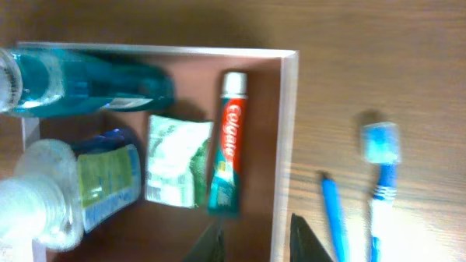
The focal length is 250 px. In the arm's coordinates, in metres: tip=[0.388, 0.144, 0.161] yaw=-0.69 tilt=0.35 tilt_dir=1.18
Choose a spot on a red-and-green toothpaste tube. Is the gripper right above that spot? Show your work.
Red-and-green toothpaste tube: pixel (225, 185)
Where the gripper would land: (264, 158)
Offset right in the picture: about -0.036 m
Offset up in the picture: about -0.025 m
Picture right, in the arm's axes = (cos(yaw), sin(yaw)) = (cos(-0.69), sin(-0.69)) = (0.771, -0.637)
Picture up, in the arm's axes = (-sin(yaw), cos(yaw)) = (0.637, 0.771)
Move = offset right * picture right + offset up * picture up = -0.036 * (0.771, -0.637) + (-0.025) * (0.637, 0.771) = (-0.044, 0.004) m
Goal = tip + move = (0.388, 0.144) + (-0.044, 0.004) = (0.344, 0.148) m
Length of the move = sqrt((-0.044)^2 + 0.004^2) = 0.044 m
Lined up (within 0.02 m)? 0.044 >= 0.02, so no
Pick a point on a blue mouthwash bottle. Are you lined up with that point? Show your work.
Blue mouthwash bottle: pixel (57, 82)
Where the gripper would land: (264, 158)
Offset right in the picture: about -0.102 m
Offset up in the picture: about 0.060 m
Picture right, in the arm's axes = (cos(yaw), sin(yaw)) = (cos(-0.69), sin(-0.69)) = (0.771, -0.637)
Picture up, in the arm's axes = (-sin(yaw), cos(yaw)) = (0.637, 0.771)
Move = offset right * picture right + offset up * picture up = -0.102 * (0.771, -0.637) + 0.060 * (0.637, 0.771) = (-0.040, 0.111) m
Goal = tip + move = (0.388, 0.144) + (-0.040, 0.111) = (0.348, 0.255) m
Length of the move = sqrt((-0.040)^2 + 0.111^2) = 0.118 m
Lined up (within 0.02 m)? 0.118 >= 0.02, so no
